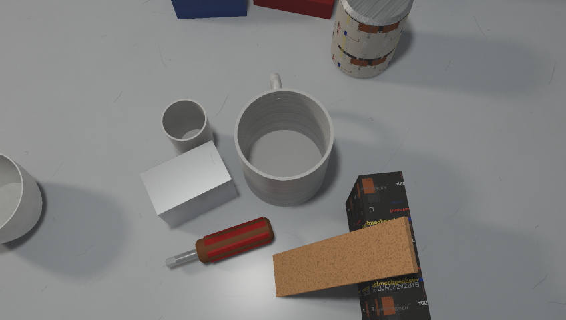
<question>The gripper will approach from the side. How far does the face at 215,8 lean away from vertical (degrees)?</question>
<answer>0</answer>
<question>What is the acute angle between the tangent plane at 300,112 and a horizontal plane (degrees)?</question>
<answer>90</answer>
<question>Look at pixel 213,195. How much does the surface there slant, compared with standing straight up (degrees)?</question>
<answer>0</answer>
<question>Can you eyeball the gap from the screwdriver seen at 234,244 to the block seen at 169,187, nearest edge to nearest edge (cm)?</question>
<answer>2.6</answer>
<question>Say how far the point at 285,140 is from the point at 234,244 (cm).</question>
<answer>13.2</answer>
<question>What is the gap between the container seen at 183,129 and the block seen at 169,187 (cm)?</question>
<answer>0.5</answer>
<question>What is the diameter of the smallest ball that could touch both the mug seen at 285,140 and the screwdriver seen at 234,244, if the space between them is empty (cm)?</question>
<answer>1.8</answer>
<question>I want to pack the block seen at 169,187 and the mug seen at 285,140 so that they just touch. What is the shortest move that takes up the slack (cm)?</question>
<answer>1.5</answer>
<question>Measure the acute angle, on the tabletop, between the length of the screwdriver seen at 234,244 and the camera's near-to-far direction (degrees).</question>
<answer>72</answer>
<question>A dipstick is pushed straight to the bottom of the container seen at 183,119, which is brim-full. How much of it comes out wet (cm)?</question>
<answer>6.7</answer>
